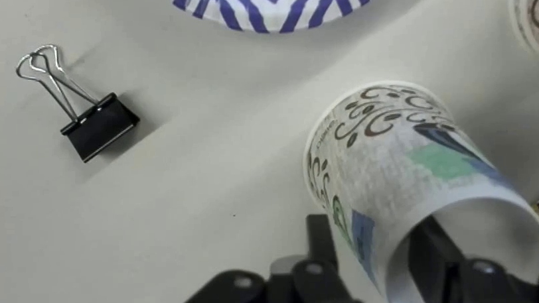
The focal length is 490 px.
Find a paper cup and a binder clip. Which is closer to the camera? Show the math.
Paper cup: pixel (396, 168), depth ≈ 18.9 cm
Binder clip: pixel (95, 128), depth ≈ 24.1 cm
Compare the depths: 18.9 < 24.1
Closer to the camera: paper cup
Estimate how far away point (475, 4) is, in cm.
24.5
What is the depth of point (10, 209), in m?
0.265
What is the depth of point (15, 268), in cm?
28.0
